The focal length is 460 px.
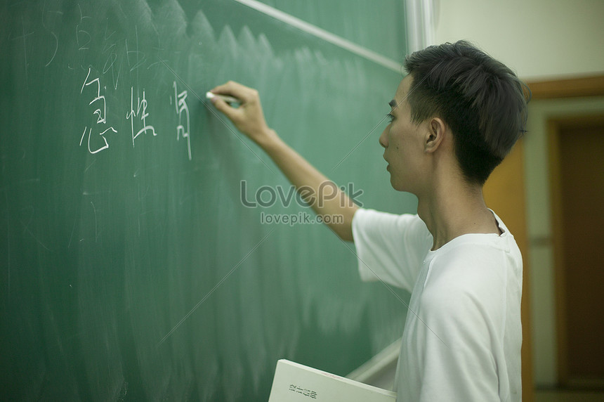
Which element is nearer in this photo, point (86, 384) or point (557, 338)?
point (86, 384)

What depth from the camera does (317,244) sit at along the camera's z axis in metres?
1.51

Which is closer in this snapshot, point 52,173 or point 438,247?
point 52,173

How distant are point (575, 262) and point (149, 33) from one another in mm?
3510

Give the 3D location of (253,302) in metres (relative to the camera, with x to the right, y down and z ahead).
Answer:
(-0.13, 0.27, 1.22)

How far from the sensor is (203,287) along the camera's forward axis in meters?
1.09

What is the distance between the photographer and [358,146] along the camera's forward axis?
1.73m

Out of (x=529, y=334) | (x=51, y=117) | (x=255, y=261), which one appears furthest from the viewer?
(x=529, y=334)

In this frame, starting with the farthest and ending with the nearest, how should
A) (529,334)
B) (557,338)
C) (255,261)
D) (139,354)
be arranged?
(557,338) > (529,334) > (255,261) > (139,354)

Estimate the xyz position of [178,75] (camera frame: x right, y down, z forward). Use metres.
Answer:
(-0.27, -0.28, 1.02)

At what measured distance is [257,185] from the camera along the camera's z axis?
4.08 feet

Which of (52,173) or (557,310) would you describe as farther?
(557,310)

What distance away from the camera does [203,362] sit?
3.53 ft

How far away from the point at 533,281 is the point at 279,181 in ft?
9.38

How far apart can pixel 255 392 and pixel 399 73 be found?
1.47m

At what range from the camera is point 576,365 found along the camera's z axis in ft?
11.3

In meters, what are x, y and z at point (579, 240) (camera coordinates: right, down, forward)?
(2.05, 0.29, 3.43)

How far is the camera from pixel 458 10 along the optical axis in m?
2.33

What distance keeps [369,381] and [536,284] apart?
7.45 ft

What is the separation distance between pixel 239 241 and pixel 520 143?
165 cm

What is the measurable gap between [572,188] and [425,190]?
9.85 feet

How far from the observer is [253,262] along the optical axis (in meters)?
1.23

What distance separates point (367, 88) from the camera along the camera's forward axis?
1785mm
